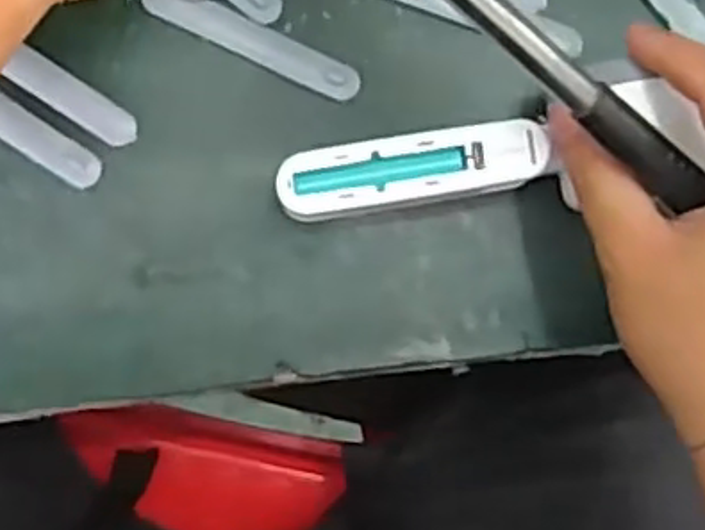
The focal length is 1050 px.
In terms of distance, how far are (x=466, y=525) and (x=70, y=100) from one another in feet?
0.955

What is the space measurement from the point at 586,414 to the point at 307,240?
219 millimetres

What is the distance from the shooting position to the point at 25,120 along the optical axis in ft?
1.386

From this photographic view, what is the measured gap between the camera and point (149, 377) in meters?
0.423

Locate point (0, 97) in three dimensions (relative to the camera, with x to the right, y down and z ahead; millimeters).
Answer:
(-142, -68, 421)

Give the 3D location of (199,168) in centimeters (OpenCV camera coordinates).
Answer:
(-6.3, -3.9, 42.7)

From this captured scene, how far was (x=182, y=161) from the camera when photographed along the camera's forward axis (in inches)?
16.82

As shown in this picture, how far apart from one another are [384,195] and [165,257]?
3.78 inches

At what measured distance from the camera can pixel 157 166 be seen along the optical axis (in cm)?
42.7

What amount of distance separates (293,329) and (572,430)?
20.6 cm

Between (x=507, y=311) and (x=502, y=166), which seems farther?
(x=507, y=311)

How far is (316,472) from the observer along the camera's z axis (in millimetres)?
644

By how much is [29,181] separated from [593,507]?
0.327 metres

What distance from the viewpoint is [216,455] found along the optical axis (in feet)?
2.085

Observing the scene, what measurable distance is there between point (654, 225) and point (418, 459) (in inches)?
9.77

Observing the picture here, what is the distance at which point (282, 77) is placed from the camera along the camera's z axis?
0.428 m

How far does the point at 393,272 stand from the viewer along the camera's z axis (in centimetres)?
43.7

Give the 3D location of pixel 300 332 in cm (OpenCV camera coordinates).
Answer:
(-2.1, 2.8, 43.0)

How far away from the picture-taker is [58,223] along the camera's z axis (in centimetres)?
42.5
